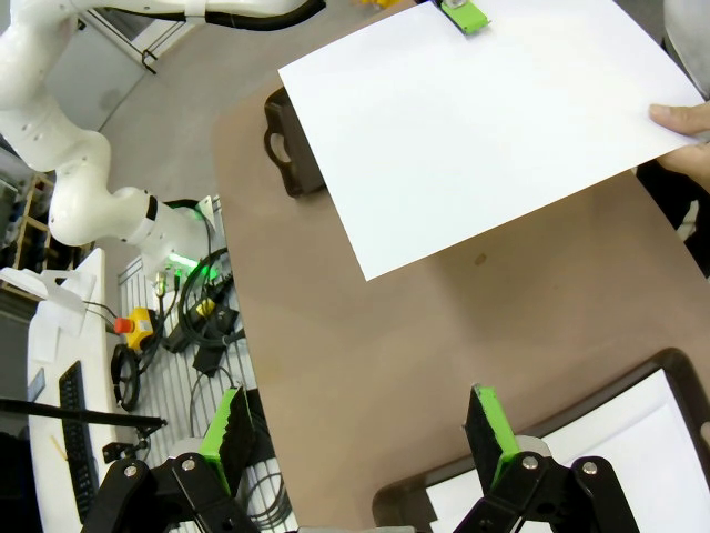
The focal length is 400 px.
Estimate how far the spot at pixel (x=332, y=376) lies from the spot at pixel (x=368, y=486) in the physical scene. 0.151 meters
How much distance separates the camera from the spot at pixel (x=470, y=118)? 0.249 meters
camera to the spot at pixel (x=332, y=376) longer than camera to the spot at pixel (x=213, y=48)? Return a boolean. false
